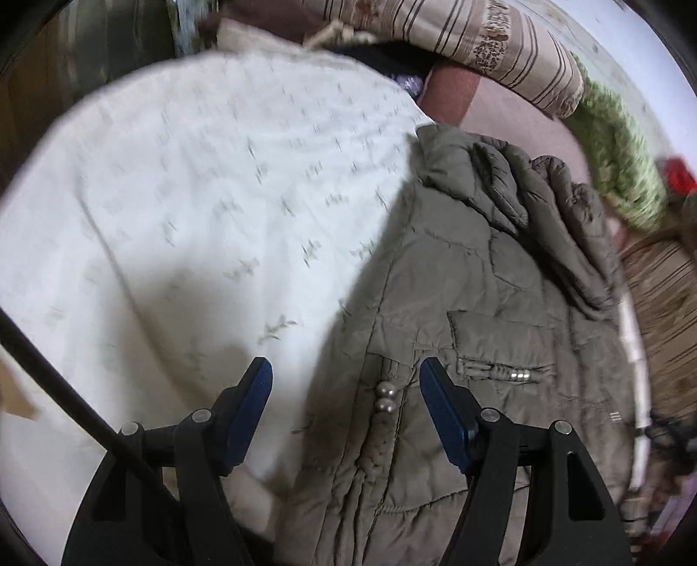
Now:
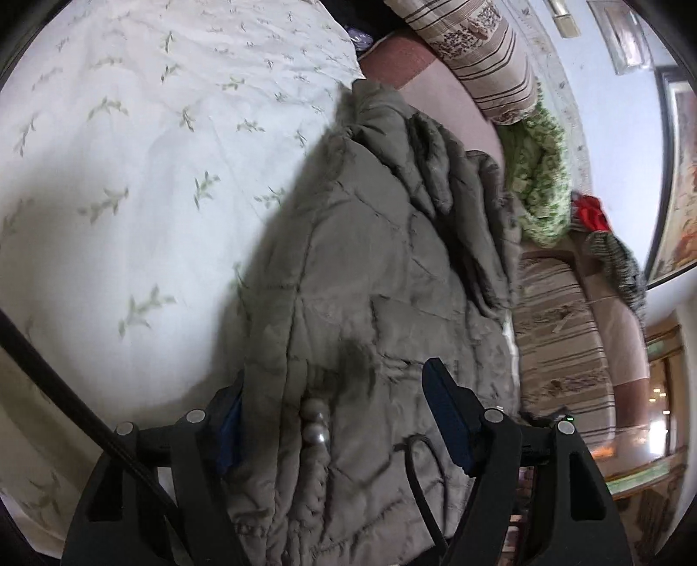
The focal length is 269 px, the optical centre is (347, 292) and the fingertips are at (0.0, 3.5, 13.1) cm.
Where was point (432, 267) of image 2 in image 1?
[518, 280]
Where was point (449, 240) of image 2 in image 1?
[536, 252]
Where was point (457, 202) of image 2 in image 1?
[532, 213]
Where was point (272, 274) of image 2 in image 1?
[362, 301]
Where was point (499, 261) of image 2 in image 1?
[586, 260]
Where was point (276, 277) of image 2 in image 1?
[364, 302]
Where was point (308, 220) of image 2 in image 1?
[387, 261]
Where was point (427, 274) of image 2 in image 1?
[512, 288]
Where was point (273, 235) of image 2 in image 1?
[365, 276]
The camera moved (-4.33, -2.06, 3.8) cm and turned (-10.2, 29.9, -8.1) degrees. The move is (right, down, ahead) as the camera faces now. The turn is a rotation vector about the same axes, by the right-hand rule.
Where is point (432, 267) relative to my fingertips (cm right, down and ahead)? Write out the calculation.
In image 1: (518, 280)
Lens distortion: too large to triangulate
Estimated depth ≈ 25.6 cm
Right of the camera ≈ 8.5 cm
Down from the camera ≈ -2.4 cm
Offset = (right, down, depth) − fingertips = (8.5, -2.4, 25.6) − (0.0, 3.5, 13.1) = (8.5, -5.9, 12.5) cm
Is that point where the fingertips would close? no
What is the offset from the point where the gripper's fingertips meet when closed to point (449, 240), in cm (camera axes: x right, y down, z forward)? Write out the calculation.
In image 1: (536, 252)
Lens distortion: too large to triangulate
Estimated depth ≈ 29.9 cm
Right of the camera ≈ 12.2 cm
Down from the camera ≈ -6.1 cm
Offset = (right, down, depth) − fingertips = (12.2, -6.1, 29.9) − (0.0, 3.5, 13.1) = (12.2, -9.6, 16.8) cm
Is that point where the fingertips would close? no
